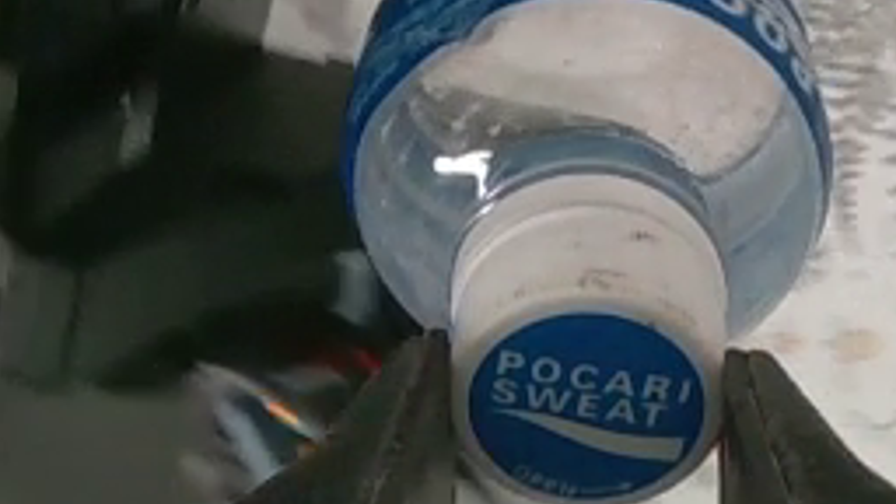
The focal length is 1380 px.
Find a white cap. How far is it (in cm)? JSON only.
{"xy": [586, 285], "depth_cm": 13.4}
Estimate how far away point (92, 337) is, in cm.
18.6
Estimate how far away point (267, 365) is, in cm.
53.8
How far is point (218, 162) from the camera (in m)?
0.21
